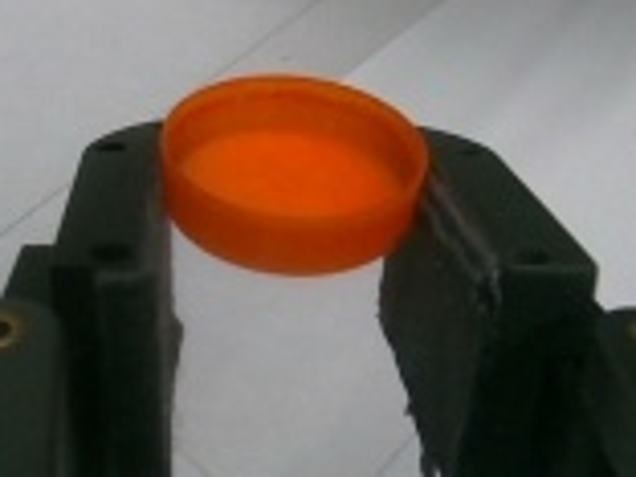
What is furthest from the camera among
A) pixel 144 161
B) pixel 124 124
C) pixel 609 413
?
pixel 124 124

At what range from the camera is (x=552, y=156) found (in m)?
0.219

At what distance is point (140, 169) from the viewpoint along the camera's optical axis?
0.332 ft

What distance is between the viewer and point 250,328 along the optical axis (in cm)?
17.9

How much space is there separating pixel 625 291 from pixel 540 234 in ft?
0.376

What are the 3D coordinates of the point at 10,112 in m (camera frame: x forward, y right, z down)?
(0.206, -0.073, -0.030)

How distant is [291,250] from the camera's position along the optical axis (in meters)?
0.101

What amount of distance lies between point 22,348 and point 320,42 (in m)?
0.173

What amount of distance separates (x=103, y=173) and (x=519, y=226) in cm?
4.6

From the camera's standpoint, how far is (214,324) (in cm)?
17.8

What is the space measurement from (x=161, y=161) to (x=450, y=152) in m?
0.035

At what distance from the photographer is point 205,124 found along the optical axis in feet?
0.387

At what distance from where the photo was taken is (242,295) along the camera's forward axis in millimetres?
183

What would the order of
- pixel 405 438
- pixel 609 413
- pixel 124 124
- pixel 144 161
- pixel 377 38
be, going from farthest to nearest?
pixel 377 38 > pixel 124 124 > pixel 405 438 > pixel 144 161 > pixel 609 413

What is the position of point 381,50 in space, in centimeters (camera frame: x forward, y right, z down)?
(23.4, 1.5, -4.8)

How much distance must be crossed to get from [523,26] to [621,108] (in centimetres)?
3.5

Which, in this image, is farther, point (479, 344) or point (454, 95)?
point (454, 95)

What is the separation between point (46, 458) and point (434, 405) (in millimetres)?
49

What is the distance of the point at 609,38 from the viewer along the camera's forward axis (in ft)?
0.814

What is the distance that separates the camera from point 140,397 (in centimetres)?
8.2

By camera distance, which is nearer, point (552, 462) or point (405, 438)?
point (552, 462)

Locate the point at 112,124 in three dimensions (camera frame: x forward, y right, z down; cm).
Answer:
(20.8, -4.9, -2.7)
